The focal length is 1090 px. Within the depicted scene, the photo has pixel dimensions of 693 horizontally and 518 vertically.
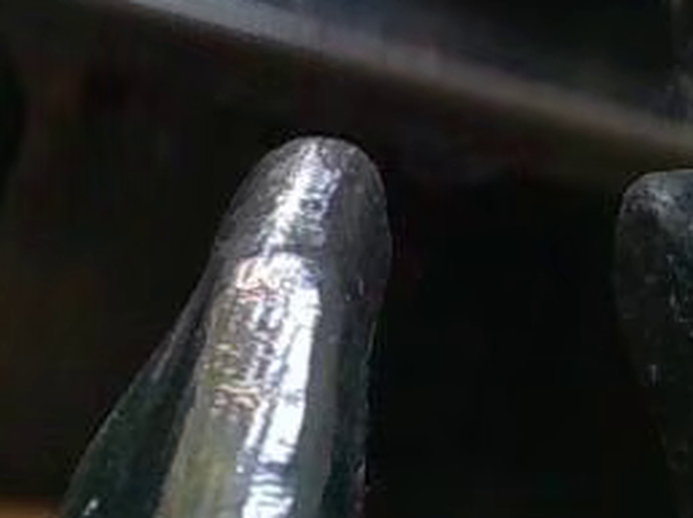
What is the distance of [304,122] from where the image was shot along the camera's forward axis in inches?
6.17

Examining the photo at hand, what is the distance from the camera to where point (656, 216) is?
8.9 centimetres

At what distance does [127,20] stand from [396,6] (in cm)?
5.3

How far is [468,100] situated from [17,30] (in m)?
0.066

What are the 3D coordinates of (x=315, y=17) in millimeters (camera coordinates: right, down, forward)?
(-4, -37, 162)

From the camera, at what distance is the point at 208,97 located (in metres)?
0.152

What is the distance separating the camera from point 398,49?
0.163 meters

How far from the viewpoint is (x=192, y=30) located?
0.146 m

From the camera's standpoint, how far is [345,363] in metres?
0.068

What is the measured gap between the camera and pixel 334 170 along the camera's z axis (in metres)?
0.085

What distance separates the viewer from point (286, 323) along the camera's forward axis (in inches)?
2.64

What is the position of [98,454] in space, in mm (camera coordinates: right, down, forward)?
(-15, 11, 65)

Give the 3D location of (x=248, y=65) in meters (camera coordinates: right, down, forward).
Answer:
(-0.014, -0.027, 0.150)

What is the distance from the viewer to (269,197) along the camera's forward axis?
0.266 feet
